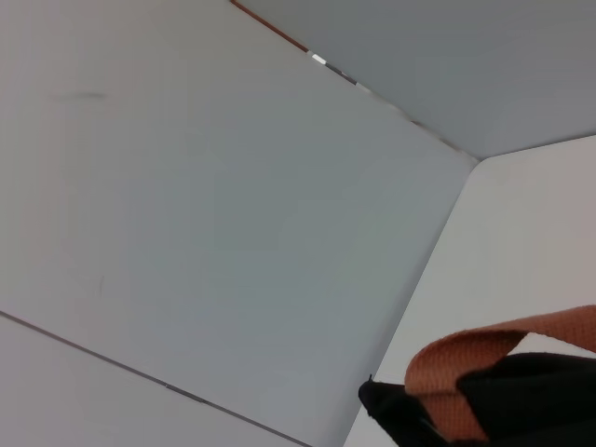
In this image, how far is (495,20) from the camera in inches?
18.48

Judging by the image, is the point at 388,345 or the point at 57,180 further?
the point at 388,345

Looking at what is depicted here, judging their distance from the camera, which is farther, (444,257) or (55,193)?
(444,257)

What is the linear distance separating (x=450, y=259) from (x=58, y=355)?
444 millimetres

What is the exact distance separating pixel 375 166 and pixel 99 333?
37.2 cm

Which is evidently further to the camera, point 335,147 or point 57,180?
point 335,147

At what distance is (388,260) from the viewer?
705 millimetres

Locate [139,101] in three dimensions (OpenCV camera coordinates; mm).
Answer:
(-178, -134, 613)

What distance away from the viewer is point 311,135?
67.2 centimetres

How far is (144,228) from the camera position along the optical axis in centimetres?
61.6

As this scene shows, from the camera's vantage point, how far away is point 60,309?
59.1cm

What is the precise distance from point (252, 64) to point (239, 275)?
0.243 metres

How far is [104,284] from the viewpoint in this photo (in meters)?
0.604

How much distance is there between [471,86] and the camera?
579 mm

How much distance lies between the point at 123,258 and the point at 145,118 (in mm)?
153

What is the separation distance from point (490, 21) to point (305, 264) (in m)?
0.331

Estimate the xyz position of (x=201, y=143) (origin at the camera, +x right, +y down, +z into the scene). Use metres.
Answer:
(-0.115, -0.091, 0.633)

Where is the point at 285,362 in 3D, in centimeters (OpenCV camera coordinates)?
(-2.2, 16.3, 66.6)

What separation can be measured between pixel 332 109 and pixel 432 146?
5.55 inches

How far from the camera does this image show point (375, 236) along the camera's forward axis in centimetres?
69.9

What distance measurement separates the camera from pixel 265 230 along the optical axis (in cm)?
65.7
